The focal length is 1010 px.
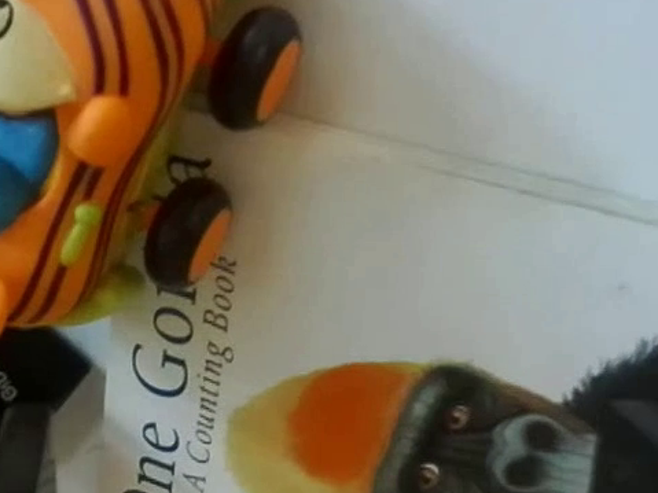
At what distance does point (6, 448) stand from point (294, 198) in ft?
0.47

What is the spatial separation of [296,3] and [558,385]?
0.11m

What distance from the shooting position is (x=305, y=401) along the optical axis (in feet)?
0.94

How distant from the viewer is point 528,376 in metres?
0.27

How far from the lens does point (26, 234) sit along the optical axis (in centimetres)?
22.8

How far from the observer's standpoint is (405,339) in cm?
27.1

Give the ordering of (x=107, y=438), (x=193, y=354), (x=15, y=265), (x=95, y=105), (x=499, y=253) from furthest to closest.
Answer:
1. (x=107, y=438)
2. (x=193, y=354)
3. (x=499, y=253)
4. (x=15, y=265)
5. (x=95, y=105)

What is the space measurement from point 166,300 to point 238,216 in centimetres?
3.7

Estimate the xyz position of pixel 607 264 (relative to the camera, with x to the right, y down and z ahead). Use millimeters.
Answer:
(63, 5, 249)

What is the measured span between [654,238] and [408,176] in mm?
56

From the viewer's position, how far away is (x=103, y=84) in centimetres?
20.7

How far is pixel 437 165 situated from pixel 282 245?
0.04 m

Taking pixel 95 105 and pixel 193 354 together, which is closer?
pixel 95 105

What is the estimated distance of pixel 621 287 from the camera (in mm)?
250

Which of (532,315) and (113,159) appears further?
(532,315)

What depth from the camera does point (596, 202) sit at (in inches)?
9.75

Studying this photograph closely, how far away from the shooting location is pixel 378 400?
28.0 centimetres

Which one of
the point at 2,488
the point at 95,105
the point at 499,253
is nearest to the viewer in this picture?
the point at 2,488

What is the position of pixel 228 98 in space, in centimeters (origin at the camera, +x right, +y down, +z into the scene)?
(-2.3, -3.4, 23.5)

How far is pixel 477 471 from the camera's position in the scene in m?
0.28

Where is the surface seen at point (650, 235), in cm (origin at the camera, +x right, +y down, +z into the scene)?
(7.0, -0.2, 24.4)

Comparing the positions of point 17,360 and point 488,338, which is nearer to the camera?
point 488,338

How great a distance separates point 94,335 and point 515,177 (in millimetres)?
141
